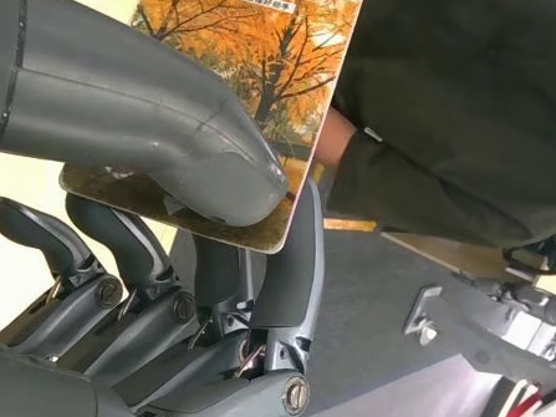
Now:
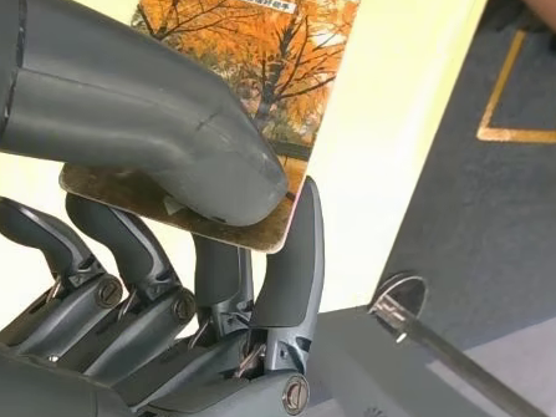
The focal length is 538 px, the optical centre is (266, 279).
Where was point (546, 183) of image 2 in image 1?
[365, 266]
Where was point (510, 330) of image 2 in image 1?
[343, 400]
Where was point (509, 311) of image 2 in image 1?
[341, 382]
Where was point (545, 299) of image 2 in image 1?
[373, 369]
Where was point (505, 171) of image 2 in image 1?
[327, 255]
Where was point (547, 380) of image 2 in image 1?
out of view
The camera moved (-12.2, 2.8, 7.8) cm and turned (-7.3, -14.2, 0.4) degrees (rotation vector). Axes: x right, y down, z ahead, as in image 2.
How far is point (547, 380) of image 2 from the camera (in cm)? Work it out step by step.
In image 1: out of view, so can't triangulate
Depth: about 392.2 cm
